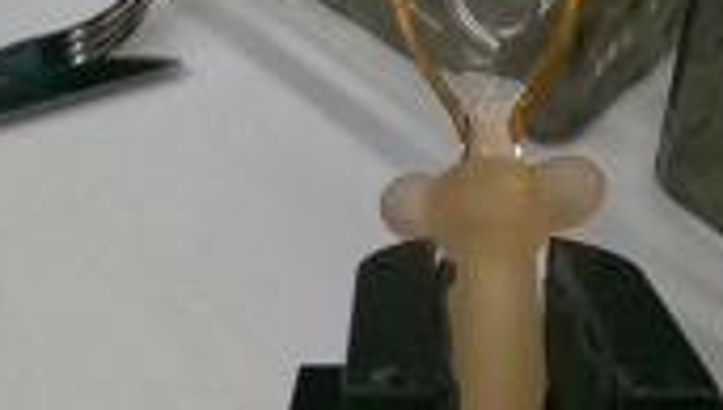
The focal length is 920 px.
distance from camera to the surface at (124, 10)? (Unit: millimetres) Leave out the unit.
Answer:
285
distance from camera to the spoon at (488, 120)? (Unit: millimetres) Leave out the unit.
Answer:
105
distance from camera to the surface at (336, 99)? (Unit: millimetres) Leave out the unit.
Answer:
261
